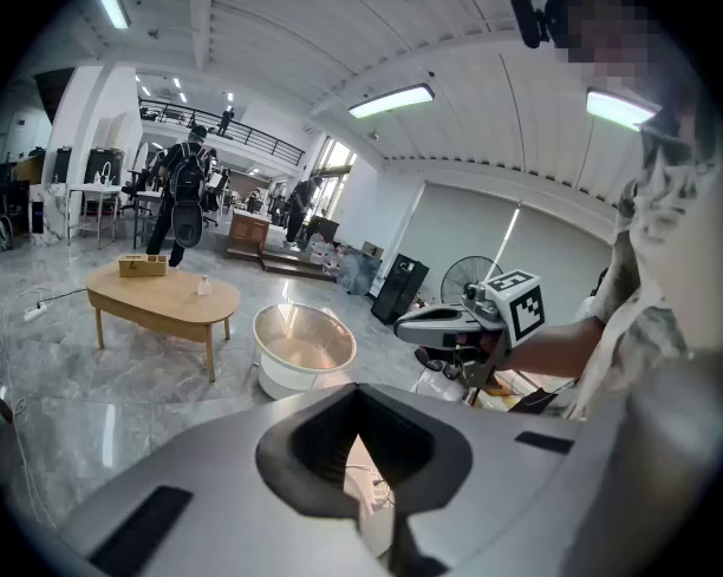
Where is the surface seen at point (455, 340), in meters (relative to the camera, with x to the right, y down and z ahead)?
(0.109, 0.060, 0.190)

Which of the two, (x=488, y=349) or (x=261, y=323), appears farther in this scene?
(x=261, y=323)

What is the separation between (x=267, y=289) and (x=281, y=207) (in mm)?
5189

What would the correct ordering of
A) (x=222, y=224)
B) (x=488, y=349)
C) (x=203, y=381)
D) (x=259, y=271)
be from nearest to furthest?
1. (x=488, y=349)
2. (x=203, y=381)
3. (x=259, y=271)
4. (x=222, y=224)

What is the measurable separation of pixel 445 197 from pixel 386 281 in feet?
6.18

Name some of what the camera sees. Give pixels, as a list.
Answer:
- backpack (188, 203)

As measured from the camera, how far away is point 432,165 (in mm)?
2770

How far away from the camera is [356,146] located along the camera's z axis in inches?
120.76

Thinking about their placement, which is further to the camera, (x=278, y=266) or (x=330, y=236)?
(x=330, y=236)

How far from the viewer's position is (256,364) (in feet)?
3.59

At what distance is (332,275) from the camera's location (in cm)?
359.9

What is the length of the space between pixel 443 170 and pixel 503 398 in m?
3.49

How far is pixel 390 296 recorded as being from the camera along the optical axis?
263.5 cm

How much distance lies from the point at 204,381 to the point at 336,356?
841 mm

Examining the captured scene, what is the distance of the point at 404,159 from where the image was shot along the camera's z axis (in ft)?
10.41

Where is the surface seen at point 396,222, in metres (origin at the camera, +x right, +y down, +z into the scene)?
(0.684, -1.298, 3.367)

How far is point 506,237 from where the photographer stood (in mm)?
2192

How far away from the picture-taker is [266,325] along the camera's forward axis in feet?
3.22
